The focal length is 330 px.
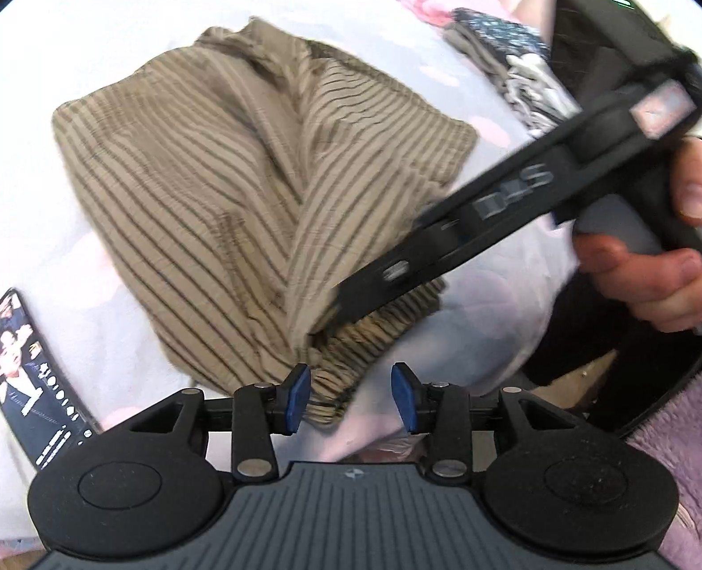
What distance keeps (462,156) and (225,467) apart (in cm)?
31.2

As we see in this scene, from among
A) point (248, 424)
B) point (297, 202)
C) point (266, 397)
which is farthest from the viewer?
point (297, 202)

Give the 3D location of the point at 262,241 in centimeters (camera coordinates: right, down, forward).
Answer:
(-5.1, -2.6, 18.8)

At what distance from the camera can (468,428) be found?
75 mm

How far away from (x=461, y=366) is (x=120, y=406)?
0.203 m

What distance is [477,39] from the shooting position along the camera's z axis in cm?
50.6

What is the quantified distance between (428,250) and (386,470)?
3.32 inches

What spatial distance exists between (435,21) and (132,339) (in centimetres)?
77.2

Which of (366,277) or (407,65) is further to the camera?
(407,65)

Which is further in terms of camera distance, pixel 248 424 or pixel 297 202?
pixel 297 202

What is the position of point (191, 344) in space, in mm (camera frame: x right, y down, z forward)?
(-81, 30, 155)

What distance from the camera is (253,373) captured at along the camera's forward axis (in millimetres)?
163

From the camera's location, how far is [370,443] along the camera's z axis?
166 mm

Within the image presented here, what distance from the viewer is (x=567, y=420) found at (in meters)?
0.069

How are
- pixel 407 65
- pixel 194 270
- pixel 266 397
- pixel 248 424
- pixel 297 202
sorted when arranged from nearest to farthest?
1. pixel 248 424
2. pixel 266 397
3. pixel 194 270
4. pixel 297 202
5. pixel 407 65

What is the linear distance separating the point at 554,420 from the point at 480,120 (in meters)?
0.371

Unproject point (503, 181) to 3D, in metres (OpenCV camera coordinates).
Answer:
(0.055, -0.038, 0.108)

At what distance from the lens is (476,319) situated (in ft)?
0.712

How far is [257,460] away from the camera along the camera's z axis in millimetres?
63

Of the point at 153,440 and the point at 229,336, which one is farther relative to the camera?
the point at 229,336

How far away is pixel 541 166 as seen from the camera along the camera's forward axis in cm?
9.9

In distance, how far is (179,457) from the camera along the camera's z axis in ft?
0.190

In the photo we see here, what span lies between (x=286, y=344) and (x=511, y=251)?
0.197 m
